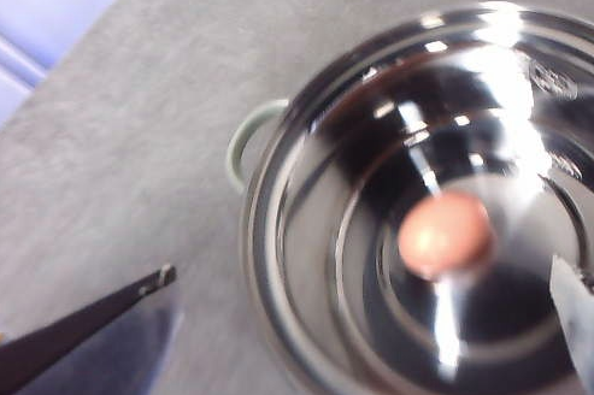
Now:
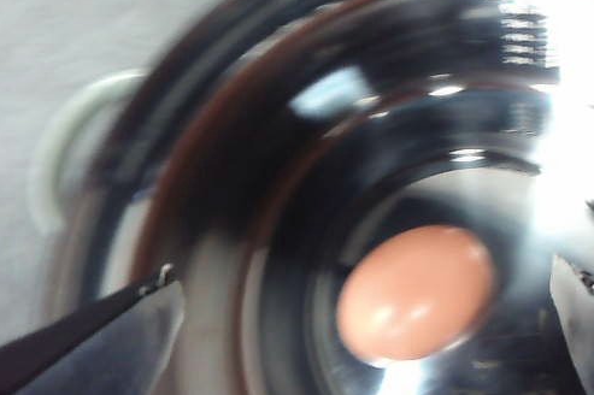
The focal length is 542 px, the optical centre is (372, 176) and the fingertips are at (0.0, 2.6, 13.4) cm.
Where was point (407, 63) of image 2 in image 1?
[438, 102]
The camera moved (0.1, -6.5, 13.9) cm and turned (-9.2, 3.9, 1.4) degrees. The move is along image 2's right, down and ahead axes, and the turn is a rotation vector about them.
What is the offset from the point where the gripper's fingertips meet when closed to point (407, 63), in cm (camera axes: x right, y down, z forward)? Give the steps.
In image 1: (438, 102)
Lens distortion: small
Corrected for the turn = (438, 102) rotated by (9.2, -3.9, -1.4) degrees = (399, 10)
Shift in y = 10 - 63 = -53 px
Pixels from centre = 10 - 176 = -166 px
Depth = (focal length · move down - pixels from centre · move ahead) / shift = (542 · (-6.5) - (-166) · 13.9) / (-53) = (-3523 - (-2307.4)) / (-53) = -1215.6 / (-53) = 22.9 cm
Right of the camera = (x - centre x) · depth / focal length = (407 - 372) · 22.9 / 542 = 1.5 cm
Down from the camera = (y - centre y) · depth / focal length = (63 - 176) · 22.9 / 542 = -4.8 cm
From the fingertips = (right, down, depth) - fingertips = (1.5, -4.8, 22.9) - (0.0, 2.6, 13.4) = (1.5, -7.4, 9.5) cm
Is that point where the fingertips would close? no
